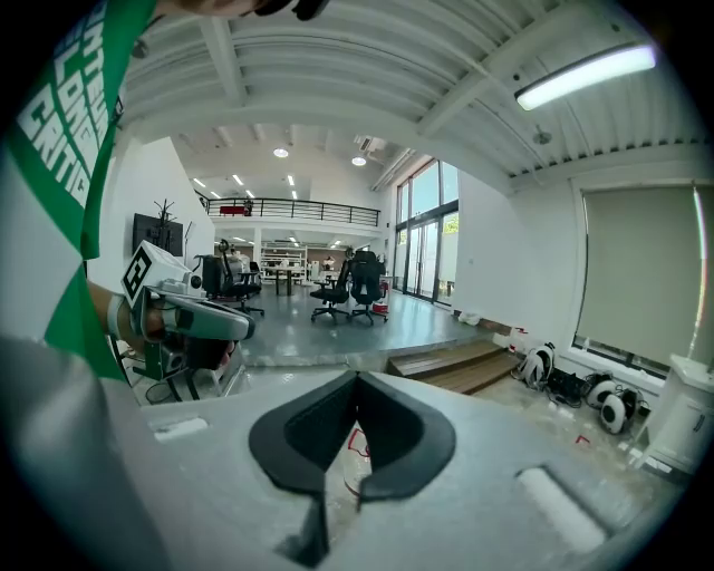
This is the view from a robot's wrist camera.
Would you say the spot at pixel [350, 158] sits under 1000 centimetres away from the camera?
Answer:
yes
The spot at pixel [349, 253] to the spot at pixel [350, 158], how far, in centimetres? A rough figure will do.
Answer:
647 centimetres
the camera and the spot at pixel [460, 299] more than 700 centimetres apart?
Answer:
no
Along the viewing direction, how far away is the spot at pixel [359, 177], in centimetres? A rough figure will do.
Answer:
689 centimetres
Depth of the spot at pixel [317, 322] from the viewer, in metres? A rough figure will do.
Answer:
2.51 metres
